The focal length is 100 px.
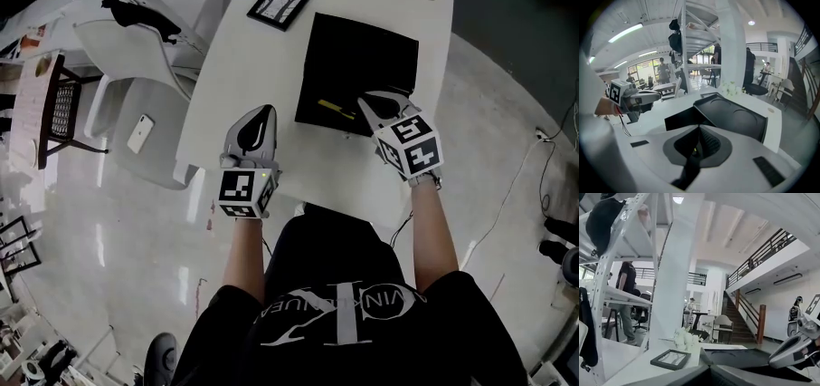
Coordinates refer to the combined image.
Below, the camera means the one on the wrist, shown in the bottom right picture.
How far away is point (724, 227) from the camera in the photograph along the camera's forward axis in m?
5.567

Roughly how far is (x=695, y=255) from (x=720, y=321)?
5.256 metres

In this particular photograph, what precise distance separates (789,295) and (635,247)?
461.0 cm

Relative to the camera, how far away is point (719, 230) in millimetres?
5820

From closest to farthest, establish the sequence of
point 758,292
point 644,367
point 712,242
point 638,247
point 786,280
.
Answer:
1. point 644,367
2. point 638,247
3. point 786,280
4. point 758,292
5. point 712,242

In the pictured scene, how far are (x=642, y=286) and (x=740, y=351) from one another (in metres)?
6.798

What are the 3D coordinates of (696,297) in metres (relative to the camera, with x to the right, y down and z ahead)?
(-0.154, 0.478, 6.449)

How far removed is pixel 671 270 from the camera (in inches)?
30.77

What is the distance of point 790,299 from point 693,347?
4308 millimetres

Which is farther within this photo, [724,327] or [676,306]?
[724,327]

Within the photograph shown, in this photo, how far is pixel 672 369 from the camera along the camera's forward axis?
0.853ft

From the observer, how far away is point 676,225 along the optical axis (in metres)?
0.892

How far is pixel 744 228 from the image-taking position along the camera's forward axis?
16.973ft

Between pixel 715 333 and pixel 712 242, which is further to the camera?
pixel 712 242

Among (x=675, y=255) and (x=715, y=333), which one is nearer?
(x=675, y=255)

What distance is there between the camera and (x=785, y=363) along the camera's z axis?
0.121 meters

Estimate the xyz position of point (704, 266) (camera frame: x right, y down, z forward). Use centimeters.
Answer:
(31.9, -150.1, 687.1)

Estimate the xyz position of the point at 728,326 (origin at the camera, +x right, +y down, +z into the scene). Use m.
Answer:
(0.761, 0.936, 2.434)

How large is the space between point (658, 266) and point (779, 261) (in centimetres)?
320.4

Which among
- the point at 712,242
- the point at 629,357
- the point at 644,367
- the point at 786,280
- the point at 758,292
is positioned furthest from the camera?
the point at 712,242

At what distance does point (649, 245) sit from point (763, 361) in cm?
96.2

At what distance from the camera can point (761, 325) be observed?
9.155ft

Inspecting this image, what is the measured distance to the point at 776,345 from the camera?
100.98 inches
